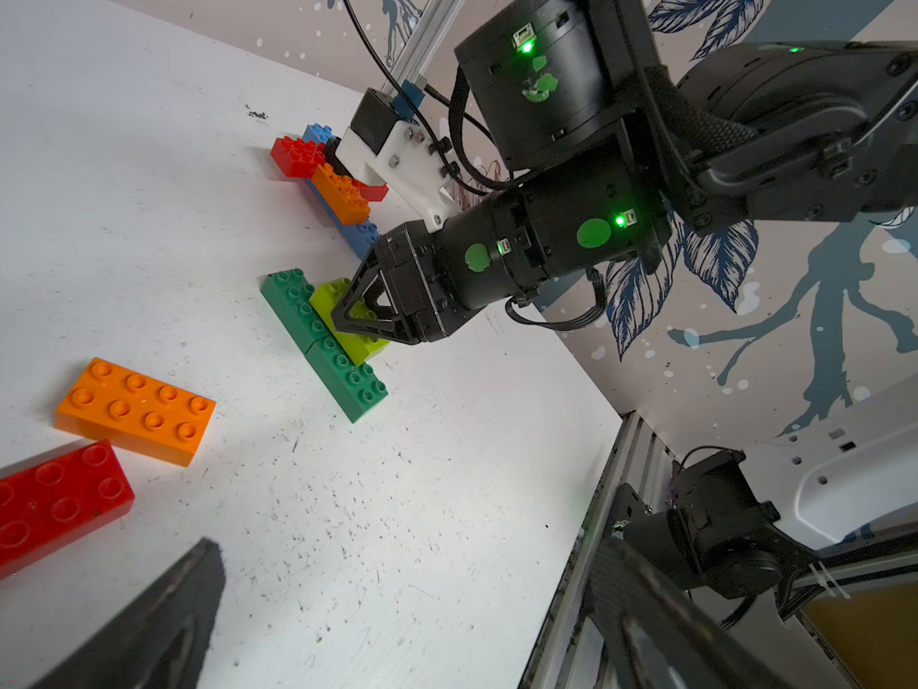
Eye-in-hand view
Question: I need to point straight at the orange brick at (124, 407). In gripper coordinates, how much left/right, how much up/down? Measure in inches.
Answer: left by 5.7, down by 1.2

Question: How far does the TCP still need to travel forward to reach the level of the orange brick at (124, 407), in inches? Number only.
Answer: 3.9

